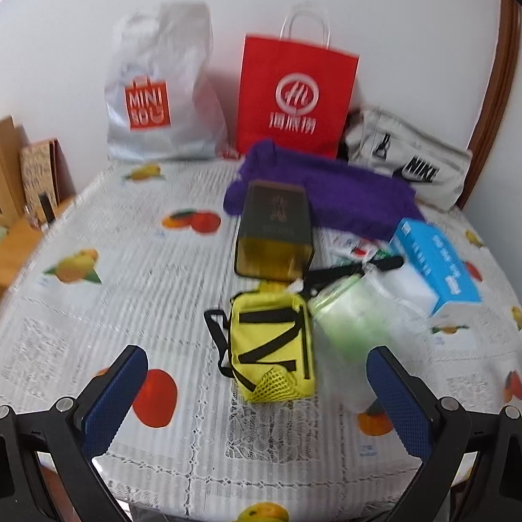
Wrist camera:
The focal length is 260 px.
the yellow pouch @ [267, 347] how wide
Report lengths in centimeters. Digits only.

8.2

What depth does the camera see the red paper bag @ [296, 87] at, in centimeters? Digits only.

41.8

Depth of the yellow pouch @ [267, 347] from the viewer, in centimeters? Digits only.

22.7

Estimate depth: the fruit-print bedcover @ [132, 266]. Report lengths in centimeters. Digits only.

28.9

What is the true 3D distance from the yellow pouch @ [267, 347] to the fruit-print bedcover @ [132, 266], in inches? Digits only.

7.3

